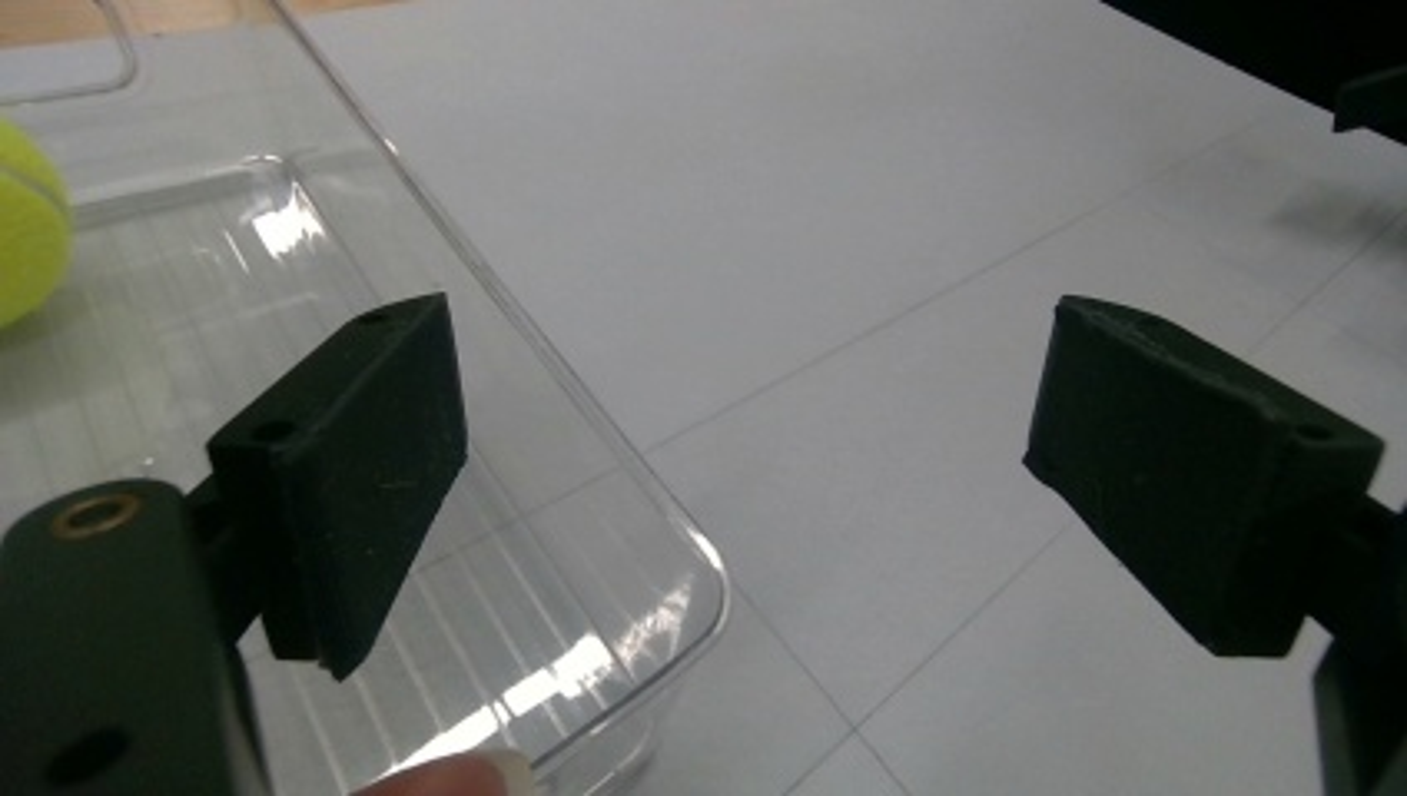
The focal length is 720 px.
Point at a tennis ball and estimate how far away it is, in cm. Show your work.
Position in the image: (28, 276)
Edge pixels: (34, 144), (34, 306)
Apparent span = 306 - 144 = 162 px
Real span ~ 4.3 cm
Distance from the camera = focal length * real span / apparent span = 720 * 4.3 / 162 = 19.1 cm
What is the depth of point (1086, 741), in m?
0.176
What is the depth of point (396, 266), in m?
0.241
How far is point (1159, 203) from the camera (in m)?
0.365
